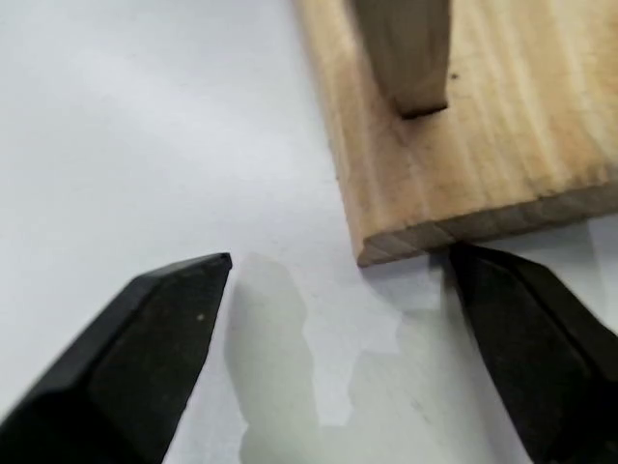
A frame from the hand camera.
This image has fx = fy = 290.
Query: Work out how far point <417, 93> is from the camera's viewpoint. Roughly is fine.
Result: 7 cm
Query: Depth estimate for point <320, 107>, please. Roughly is fine.
Result: 12 cm
Query: What distance is point <498, 389> from the camera at? Roughly is fine.
Result: 7 cm
Query: Answer this for the image: point <525, 424> closer to the camera than point <314, 292>? Reply YES or NO.
Result: YES
Query: How far is point <390, 252> from me, looking through this camera? Roughly is fine.
Result: 9 cm
Query: Quick check: how far is point <417, 93> from point <498, 389>? Roughly is fine.
Result: 8 cm
Query: Point <577, 21>: more than 3.8 cm from the lens or not? Reply YES or NO.
Result: YES
Query: Find the distance between point <314, 292> and point <525, 424>. Roughly is fine.
Result: 7 cm
